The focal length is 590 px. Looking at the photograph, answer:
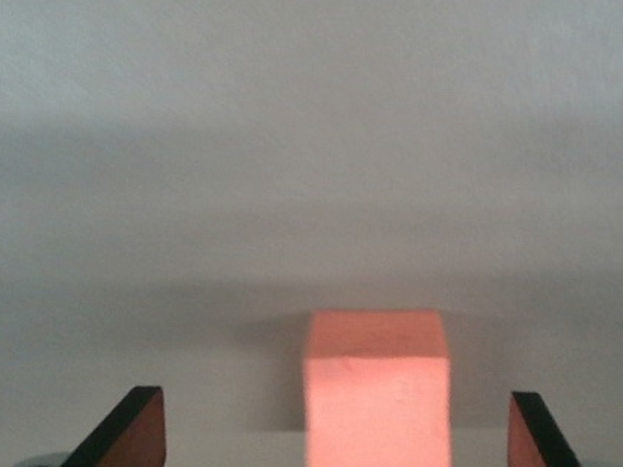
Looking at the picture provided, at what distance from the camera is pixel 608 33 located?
9.88 inches

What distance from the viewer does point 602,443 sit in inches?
11.77

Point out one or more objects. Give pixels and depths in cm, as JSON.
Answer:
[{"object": "orange block", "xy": [379, 398], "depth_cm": 24.1}]

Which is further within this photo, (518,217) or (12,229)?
(12,229)

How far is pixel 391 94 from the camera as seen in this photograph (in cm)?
26.8

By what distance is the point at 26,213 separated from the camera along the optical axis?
0.983 feet

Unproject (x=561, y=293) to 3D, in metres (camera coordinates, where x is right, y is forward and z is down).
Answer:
(0.125, 0.282, 0.030)

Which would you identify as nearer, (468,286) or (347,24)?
(347,24)

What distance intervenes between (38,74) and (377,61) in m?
0.158

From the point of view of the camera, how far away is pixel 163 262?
0.299m

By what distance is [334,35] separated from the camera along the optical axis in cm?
26.4

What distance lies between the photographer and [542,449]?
0.392ft

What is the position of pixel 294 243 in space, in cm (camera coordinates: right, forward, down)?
(-0.7, 29.0, 0.5)

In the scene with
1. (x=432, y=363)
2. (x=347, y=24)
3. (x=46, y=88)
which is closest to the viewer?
(x=432, y=363)

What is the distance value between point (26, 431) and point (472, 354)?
23.8 centimetres

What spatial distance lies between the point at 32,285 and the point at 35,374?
0.048m

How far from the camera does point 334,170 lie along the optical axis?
11.00 inches

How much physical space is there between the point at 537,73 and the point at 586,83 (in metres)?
0.024
